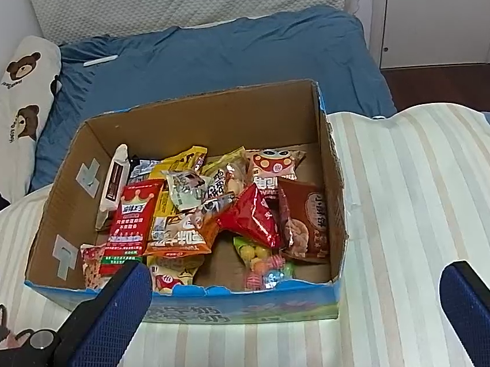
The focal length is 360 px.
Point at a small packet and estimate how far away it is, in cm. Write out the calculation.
Pixel: (302, 203)
Opposite edges: (300, 182), (306, 260)
Apparent span = √((306 - 300)² + (260 - 182)²) = 78 px
Physical span ≈ 8.6 cm
Depth = focal length · physical span / apparent span = 360 · 8.6 / 78 = 39.7 cm
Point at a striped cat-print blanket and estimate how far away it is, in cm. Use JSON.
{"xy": [439, 188], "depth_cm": 40.5}
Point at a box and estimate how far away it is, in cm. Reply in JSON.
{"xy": [276, 115], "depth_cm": 44.9}
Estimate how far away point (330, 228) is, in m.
0.381
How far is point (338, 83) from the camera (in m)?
1.127
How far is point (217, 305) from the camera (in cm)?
28.5
